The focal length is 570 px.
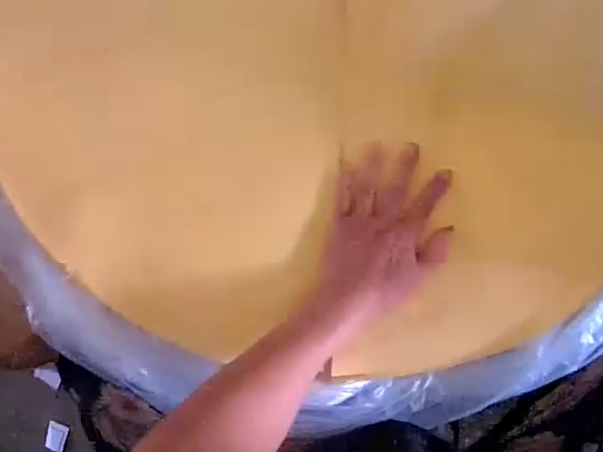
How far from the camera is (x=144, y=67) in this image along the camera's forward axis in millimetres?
598

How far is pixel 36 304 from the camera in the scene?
1.610 ft

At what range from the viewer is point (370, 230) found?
1.659ft

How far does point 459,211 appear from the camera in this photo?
0.524m

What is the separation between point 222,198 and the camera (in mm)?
607

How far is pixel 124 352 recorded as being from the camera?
492 mm

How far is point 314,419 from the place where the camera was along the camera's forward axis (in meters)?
0.503

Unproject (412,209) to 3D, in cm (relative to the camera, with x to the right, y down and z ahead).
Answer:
(10.2, -1.4, 51.4)

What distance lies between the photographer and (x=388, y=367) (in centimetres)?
51.4

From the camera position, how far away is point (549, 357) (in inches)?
20.16
